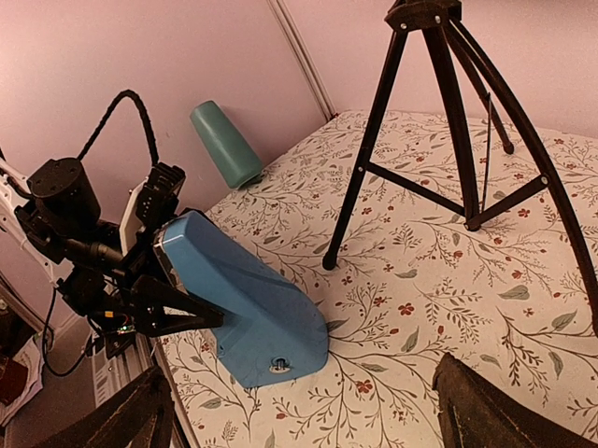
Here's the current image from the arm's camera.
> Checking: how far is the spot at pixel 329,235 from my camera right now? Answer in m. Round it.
0.48
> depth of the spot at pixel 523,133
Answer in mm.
192
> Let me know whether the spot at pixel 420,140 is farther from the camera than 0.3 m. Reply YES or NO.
YES
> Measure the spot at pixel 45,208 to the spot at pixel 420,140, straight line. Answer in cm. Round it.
60
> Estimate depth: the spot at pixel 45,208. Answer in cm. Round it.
22
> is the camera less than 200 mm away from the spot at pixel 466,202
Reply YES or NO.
NO
